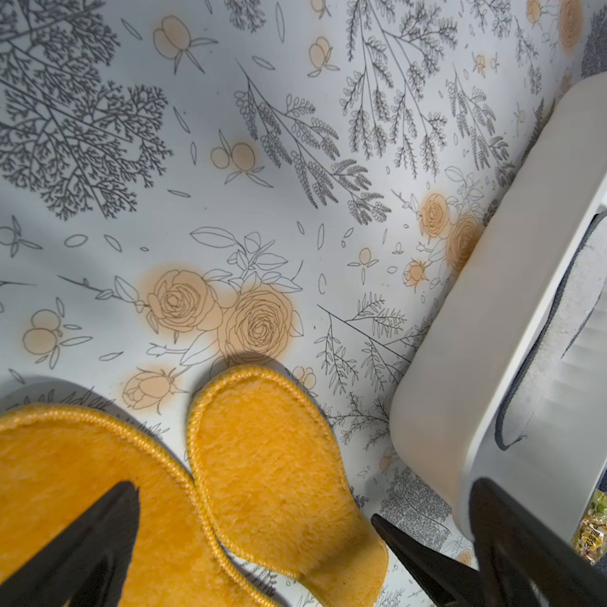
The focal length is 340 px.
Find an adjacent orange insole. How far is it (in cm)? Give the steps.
Location: (286, 517)
Edges: (214, 528), (343, 466)
Size in pixels = sqrt((343 - 214)^2 + (528 - 466)^2) = 143 px
Real size ≈ 8.4 cm
Depth = focal length * real size / size in pixels = 340 * 8.4 / 143 = 20.0 cm
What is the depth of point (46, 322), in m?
0.13
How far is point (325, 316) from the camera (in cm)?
19.8
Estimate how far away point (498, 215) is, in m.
0.25
